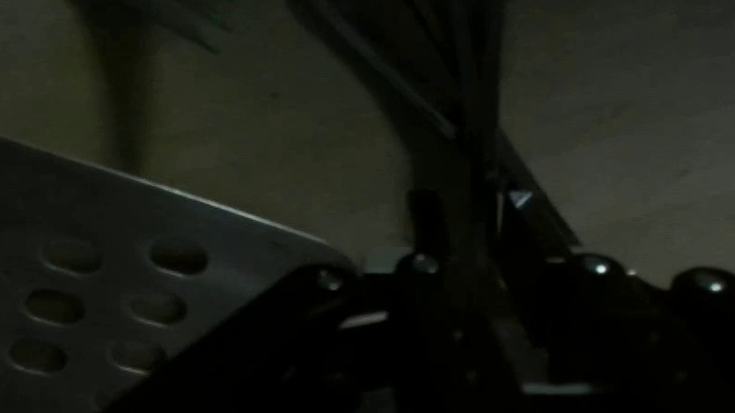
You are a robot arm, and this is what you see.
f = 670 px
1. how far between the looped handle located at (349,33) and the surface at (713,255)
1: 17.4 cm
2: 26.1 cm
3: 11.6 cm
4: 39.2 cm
3
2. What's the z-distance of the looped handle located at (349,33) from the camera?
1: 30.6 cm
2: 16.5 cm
2
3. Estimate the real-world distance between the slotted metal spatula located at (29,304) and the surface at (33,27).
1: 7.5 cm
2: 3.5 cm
1
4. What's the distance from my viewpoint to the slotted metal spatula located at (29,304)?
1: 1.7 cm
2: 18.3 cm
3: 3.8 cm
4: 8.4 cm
2
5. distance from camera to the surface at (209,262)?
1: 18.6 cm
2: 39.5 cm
1
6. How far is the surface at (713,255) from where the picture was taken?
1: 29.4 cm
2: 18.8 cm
2
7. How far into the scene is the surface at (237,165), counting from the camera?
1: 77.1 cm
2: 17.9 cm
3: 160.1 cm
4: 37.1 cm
2
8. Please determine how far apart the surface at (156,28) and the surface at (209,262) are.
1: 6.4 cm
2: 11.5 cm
1
